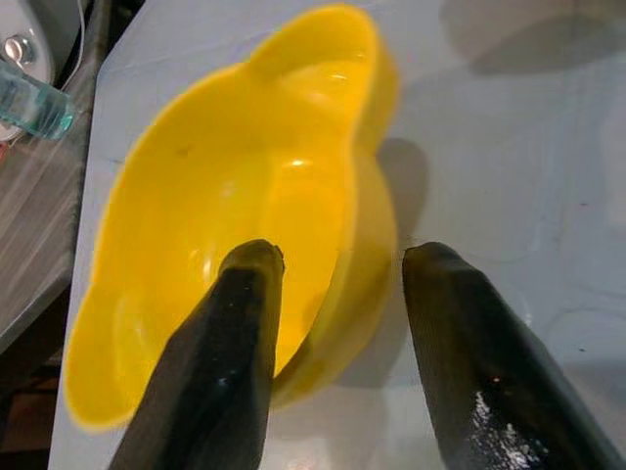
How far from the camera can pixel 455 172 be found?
0.459 ft

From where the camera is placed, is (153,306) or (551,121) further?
(153,306)

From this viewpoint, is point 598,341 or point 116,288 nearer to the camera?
point 598,341

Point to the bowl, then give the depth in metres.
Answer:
[226, 187], 0.190 metres

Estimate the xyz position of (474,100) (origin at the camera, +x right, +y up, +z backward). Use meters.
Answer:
(0.059, 0.048, -0.145)

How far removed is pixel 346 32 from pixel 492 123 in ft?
0.194

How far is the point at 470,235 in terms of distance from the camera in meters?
0.128

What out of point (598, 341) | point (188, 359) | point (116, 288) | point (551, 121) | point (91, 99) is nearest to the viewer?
point (188, 359)

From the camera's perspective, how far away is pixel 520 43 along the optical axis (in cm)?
14.0

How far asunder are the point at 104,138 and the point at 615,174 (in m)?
0.418

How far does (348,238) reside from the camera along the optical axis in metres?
0.093

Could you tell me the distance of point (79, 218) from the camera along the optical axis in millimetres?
375

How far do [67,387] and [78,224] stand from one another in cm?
26.9

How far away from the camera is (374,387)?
5.11 inches

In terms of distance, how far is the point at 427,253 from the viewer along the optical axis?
3.63 inches

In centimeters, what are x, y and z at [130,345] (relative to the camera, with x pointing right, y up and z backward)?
(-7.8, -4.9, -16.7)

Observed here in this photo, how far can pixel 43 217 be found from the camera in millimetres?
440

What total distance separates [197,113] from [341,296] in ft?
0.364
